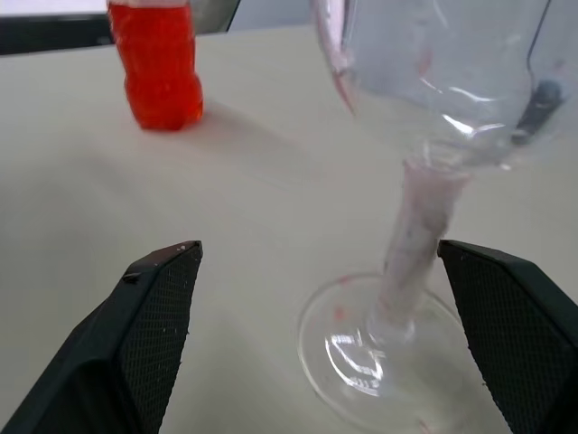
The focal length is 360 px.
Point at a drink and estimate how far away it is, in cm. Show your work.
Location: (163, 68)
Edge pixels: (124, 67), (195, 58)
Span in pixels = √((195 − 124)² + (67 − 58)²) = 72 px
Real span ≈ 5.4 cm
Distance = focal length × real span ÷ span in pixels = 360 × 5.4 ÷ 72 = 27.0 cm
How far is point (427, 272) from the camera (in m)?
0.103
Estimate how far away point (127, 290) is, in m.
0.069
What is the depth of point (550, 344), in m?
0.061
